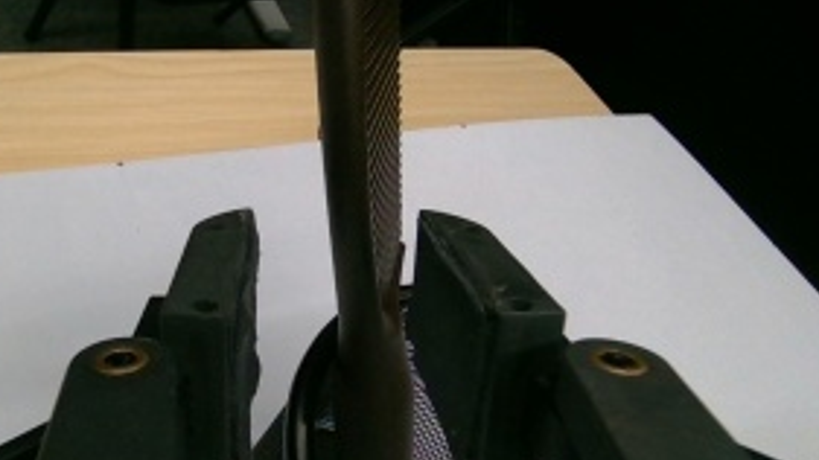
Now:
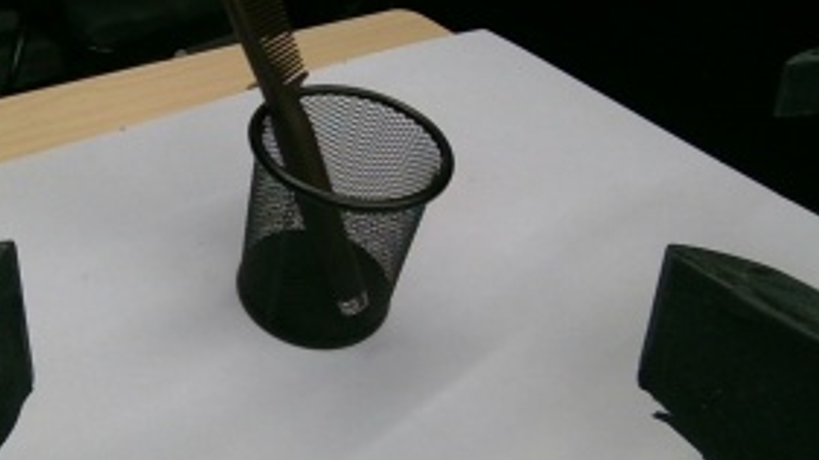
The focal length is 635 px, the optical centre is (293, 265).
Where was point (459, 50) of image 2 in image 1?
[614, 141]
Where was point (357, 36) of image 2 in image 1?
[483, 77]
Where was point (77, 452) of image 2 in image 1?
out of view
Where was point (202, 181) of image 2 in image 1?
hidden
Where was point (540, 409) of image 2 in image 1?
out of view
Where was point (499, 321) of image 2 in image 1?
out of view
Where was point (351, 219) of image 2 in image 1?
out of view
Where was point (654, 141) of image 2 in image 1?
out of view
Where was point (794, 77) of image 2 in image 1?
out of view
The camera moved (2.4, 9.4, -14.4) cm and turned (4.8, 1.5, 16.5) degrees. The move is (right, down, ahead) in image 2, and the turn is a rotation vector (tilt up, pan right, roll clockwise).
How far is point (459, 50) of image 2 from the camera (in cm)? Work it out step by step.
Match in image 1: (614, 141)
Lens distortion: small
Corrected for the turn = (614, 141) rotated by (-4.8, -1.5, -16.5) degrees = (549, 115)
Parallax in x = 549 - 459 = 90 px
Pixels from centre = 549 - 293 = 256 px
Depth = (focal length · move right - pixels from centre · move ahead) / parallax = (635 · 2.4 - 256 · (-14.4)) / 90 = (1524 - (-3686.4)) / 90 = 5210.4 / 90 = 57.9 cm
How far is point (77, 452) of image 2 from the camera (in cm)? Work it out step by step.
Match in image 1: out of view, so can't triangulate
Estimated depth ≈ 26.2 cm
